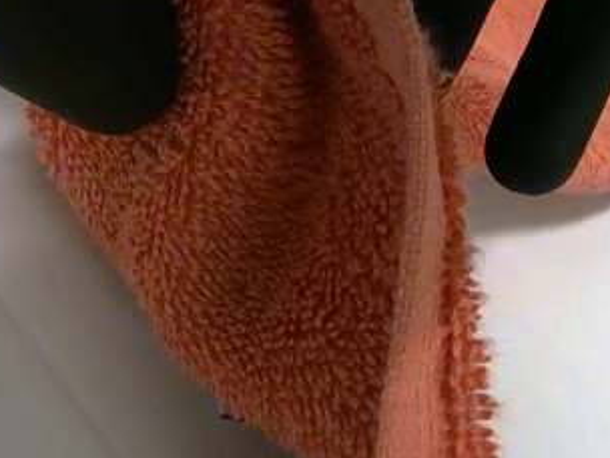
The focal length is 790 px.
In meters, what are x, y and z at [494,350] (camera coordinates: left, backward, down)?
(-0.042, -0.180, 0.027)

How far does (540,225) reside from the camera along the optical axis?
22.5 centimetres

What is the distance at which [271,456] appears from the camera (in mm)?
130

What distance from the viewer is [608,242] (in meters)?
0.239

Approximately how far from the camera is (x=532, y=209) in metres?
0.228

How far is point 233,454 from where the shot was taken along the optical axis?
0.126 meters

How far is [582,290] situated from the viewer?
0.702 feet

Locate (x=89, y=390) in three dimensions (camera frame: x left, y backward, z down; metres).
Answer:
(0.032, -0.120, 0.024)

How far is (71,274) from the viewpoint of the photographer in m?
0.130

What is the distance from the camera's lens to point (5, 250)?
0.417ft

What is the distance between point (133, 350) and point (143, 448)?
0.016m

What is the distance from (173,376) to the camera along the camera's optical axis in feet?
0.424

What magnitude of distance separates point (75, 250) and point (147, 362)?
0.076ft

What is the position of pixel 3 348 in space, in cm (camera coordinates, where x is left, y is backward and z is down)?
(4.4, -11.7, 1.7)
